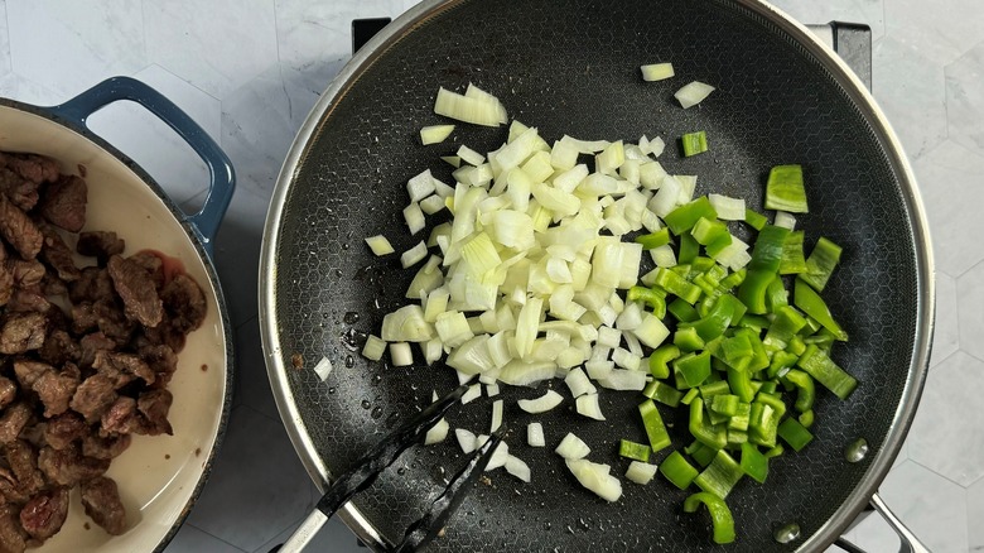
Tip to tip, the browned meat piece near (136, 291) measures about 3.7 cm.
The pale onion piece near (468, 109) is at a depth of 51.3 cm.
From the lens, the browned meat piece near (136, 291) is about 48.3 cm away.
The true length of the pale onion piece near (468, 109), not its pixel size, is 3.3 cm.
